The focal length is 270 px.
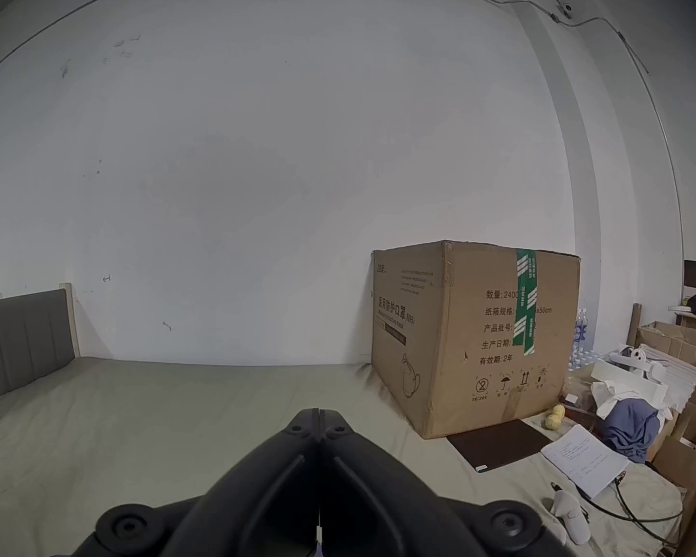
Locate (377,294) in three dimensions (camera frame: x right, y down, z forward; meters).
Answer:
(0.122, 0.064, 1.138)

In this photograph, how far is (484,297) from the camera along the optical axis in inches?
24.09

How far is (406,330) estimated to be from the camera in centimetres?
80.8

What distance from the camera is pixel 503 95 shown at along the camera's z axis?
1285 millimetres

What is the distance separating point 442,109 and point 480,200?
51.1 cm

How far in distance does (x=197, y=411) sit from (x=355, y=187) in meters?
1.05

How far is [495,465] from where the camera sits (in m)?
0.47

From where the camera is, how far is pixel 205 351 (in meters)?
1.07

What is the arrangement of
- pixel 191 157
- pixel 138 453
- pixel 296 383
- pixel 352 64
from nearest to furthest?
pixel 138 453, pixel 296 383, pixel 191 157, pixel 352 64

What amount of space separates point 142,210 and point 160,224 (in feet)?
0.41

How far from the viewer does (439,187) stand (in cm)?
123.7

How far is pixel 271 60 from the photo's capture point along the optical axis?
1.06 meters

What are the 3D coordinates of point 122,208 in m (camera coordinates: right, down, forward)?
(-1.033, -0.353, 0.962)

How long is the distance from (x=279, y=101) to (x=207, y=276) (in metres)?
0.87

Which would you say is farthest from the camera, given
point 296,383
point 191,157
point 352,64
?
point 352,64

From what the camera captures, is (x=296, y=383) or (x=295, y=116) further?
(x=295, y=116)

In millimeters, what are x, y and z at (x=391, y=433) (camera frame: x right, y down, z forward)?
(122, 400, 637)

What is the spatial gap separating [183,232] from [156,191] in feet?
0.82

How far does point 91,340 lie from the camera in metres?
0.94

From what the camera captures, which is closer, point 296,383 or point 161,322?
point 296,383

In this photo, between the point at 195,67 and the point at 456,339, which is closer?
the point at 456,339

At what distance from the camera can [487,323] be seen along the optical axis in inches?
24.29

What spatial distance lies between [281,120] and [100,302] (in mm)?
1223
